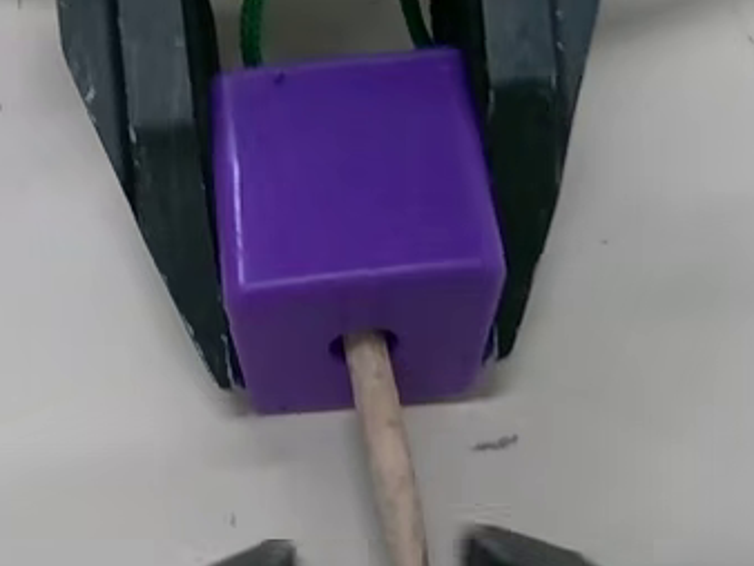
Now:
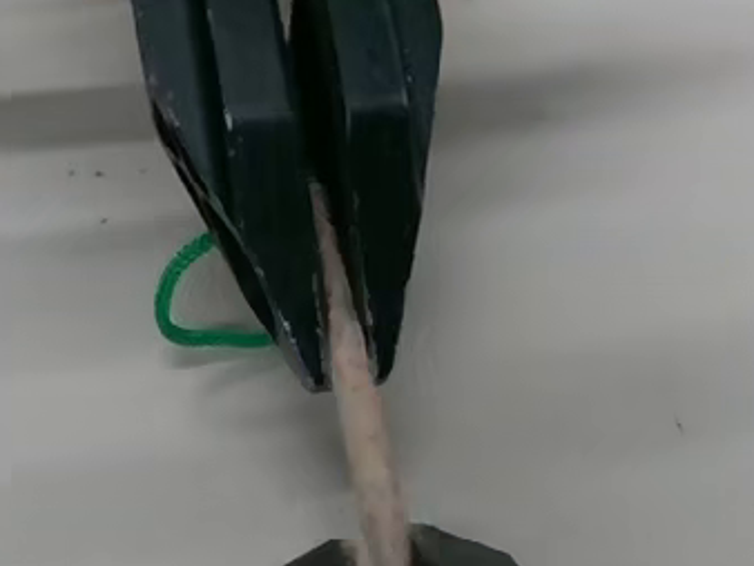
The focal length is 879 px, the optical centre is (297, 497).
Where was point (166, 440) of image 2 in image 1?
hidden
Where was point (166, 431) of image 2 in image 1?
hidden
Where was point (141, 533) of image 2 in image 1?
hidden
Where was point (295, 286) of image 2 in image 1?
moved
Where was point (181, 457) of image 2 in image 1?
hidden
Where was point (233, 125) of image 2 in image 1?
moved
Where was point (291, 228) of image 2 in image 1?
moved
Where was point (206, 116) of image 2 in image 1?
moved
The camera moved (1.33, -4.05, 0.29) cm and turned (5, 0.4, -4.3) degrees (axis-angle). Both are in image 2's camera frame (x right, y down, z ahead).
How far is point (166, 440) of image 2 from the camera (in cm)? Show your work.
Same point in image 1: hidden, so can't triangulate
Depth ≈ 13.1 cm
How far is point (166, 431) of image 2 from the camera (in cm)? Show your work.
Same point in image 1: hidden, so can't triangulate
Depth ≈ 13.2 cm
